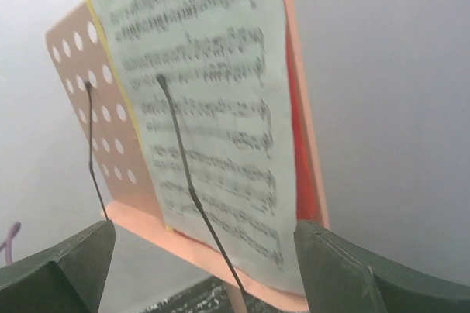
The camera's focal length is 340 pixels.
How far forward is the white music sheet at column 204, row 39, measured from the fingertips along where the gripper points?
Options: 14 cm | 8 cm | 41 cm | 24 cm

14 cm

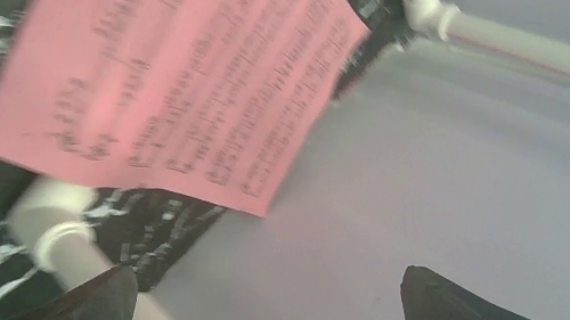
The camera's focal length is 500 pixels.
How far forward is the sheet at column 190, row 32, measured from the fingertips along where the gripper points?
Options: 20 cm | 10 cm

20 cm

